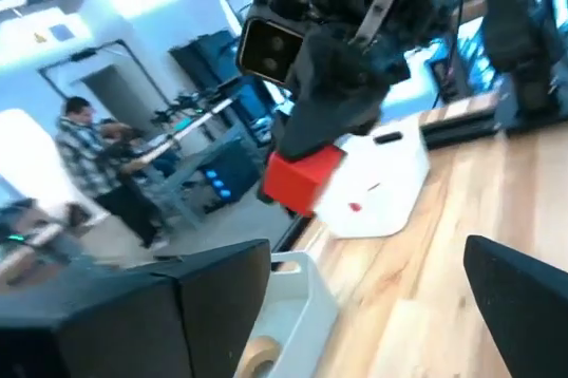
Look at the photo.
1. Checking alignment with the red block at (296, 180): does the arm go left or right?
left
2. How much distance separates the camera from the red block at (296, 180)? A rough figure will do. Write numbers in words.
eighteen centimetres
